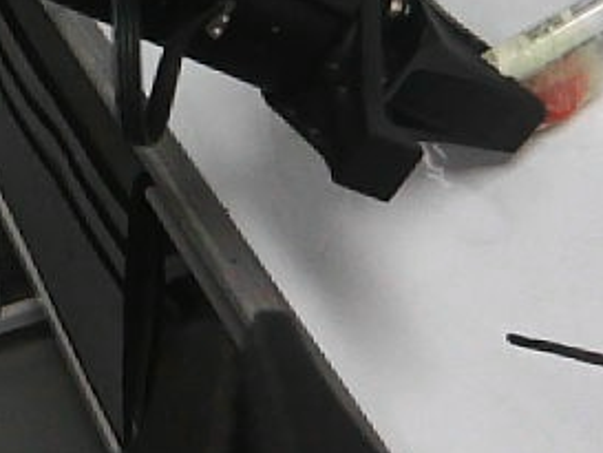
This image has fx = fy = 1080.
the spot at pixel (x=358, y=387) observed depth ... 0.413 m
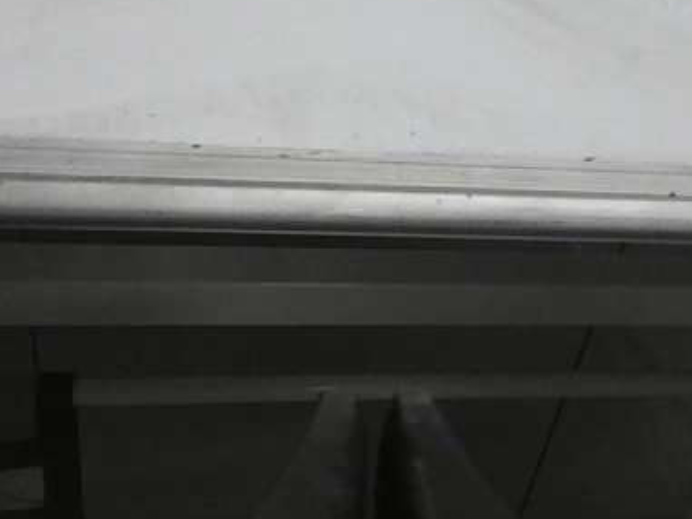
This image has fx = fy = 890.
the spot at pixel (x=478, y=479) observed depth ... 0.091 m
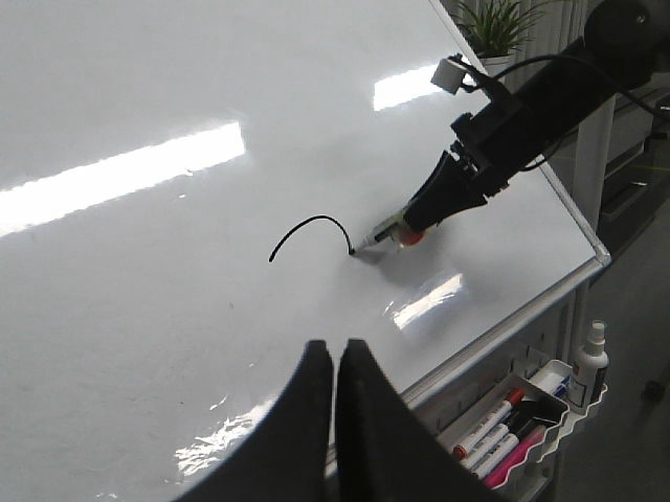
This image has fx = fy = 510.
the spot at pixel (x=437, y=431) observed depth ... 0.610 m
